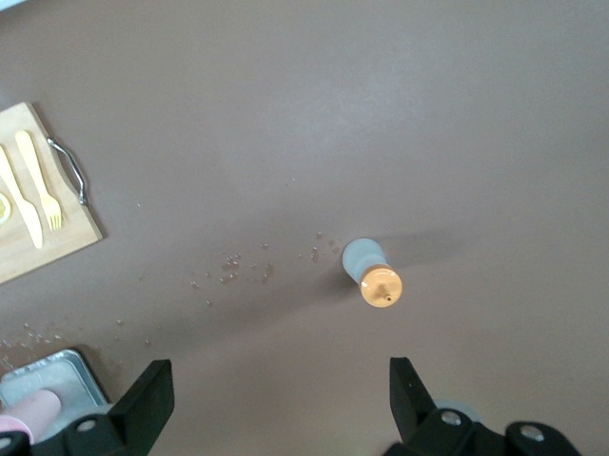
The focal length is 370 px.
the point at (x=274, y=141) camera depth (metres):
0.595
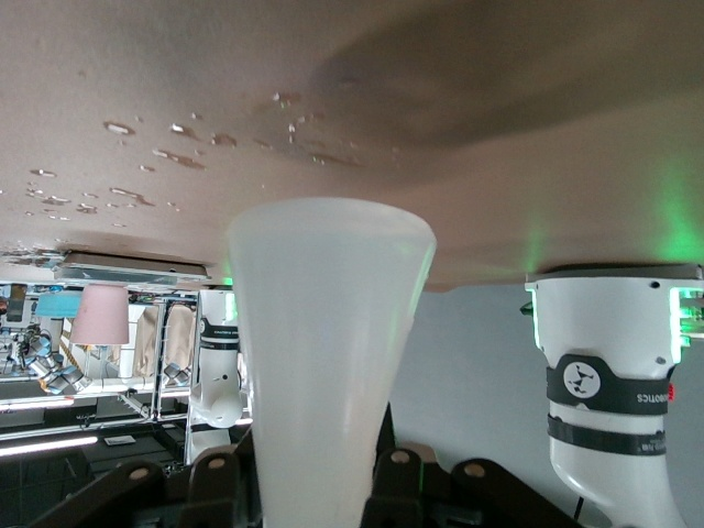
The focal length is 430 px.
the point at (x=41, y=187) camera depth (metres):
0.252
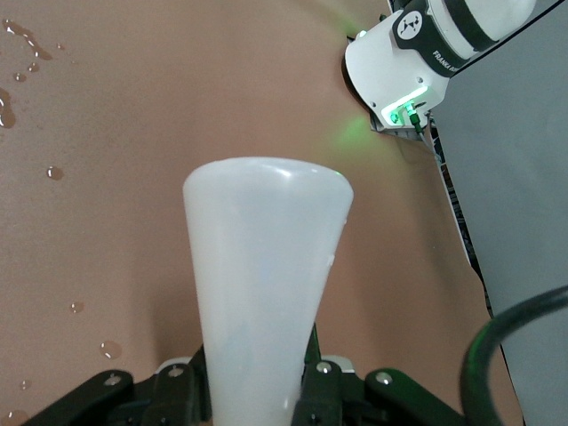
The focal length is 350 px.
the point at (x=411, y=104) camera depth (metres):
0.554
